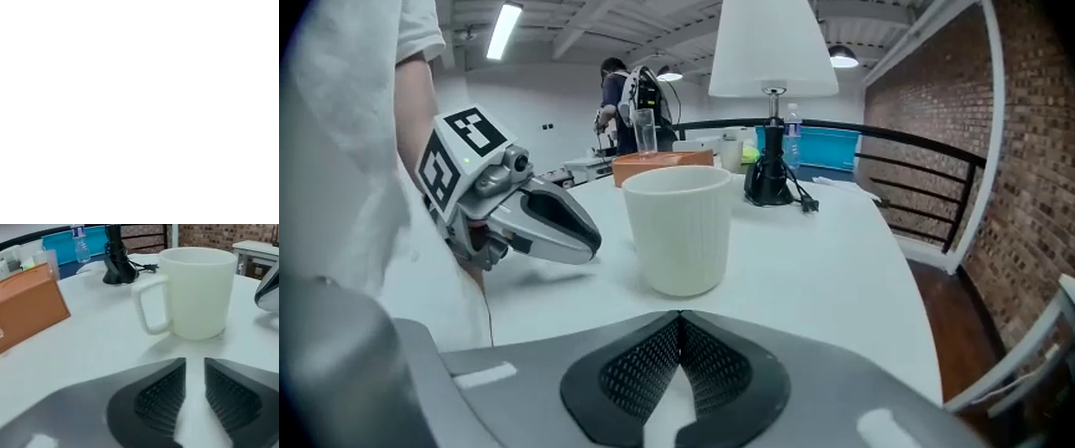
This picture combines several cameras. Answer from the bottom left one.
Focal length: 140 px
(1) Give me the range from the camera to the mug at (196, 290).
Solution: Roughly 0.111 m.
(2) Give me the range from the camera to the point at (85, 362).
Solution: Roughly 0.176 m.
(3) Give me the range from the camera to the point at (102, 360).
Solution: Roughly 0.174 m.
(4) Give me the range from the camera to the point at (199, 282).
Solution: Roughly 0.104 m.
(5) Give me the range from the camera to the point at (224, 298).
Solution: Roughly 0.118 m.
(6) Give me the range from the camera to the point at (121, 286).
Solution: Roughly 0.315 m.
